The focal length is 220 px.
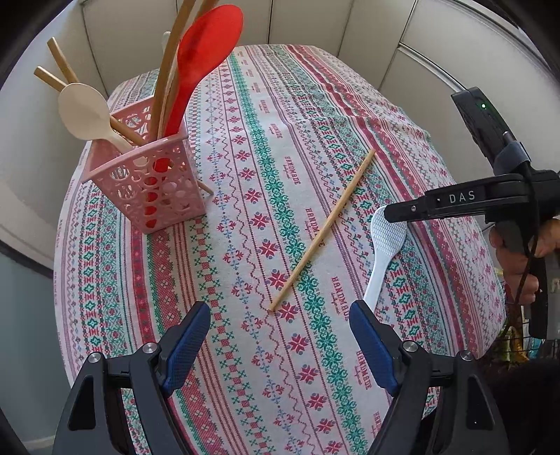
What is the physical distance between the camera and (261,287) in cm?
18.0

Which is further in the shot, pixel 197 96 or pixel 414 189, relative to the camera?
pixel 197 96

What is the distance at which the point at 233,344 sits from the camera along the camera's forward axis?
6.29 inches

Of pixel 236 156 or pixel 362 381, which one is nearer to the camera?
pixel 362 381

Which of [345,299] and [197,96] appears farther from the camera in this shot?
[197,96]

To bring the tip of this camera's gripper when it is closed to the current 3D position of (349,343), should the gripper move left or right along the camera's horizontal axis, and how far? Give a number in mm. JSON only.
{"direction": "right", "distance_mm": 60}

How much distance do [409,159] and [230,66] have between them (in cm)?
39.9

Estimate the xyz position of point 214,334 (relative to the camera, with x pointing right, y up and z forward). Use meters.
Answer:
(-0.055, -0.073, 0.161)

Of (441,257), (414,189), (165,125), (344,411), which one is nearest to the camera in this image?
(165,125)

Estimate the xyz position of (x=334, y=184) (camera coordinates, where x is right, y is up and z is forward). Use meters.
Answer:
(0.059, 0.068, 0.228)

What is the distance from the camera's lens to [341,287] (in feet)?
0.61

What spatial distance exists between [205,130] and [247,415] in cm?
32.6

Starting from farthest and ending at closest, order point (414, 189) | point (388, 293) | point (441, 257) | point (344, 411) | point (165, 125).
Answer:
point (414, 189) > point (441, 257) > point (388, 293) > point (344, 411) > point (165, 125)

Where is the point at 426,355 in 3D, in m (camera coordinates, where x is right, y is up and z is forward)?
(0.057, -0.043, 0.062)

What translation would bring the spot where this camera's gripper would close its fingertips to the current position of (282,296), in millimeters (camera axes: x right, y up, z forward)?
(2, -8, 49)

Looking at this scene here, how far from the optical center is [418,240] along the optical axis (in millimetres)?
216

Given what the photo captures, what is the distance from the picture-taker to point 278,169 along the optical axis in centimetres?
22.6

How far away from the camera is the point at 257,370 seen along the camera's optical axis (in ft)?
0.51

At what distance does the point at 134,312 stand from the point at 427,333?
0.956ft

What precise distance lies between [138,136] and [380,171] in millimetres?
271

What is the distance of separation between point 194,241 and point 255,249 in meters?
0.06

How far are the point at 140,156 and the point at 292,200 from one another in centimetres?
14.8

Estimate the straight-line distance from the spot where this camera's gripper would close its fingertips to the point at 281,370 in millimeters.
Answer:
72

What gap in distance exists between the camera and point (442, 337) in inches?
6.96

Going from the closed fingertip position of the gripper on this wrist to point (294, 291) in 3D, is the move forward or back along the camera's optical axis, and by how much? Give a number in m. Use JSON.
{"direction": "forward", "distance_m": 0.052}

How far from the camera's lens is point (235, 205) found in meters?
0.20

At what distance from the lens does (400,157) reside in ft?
0.87
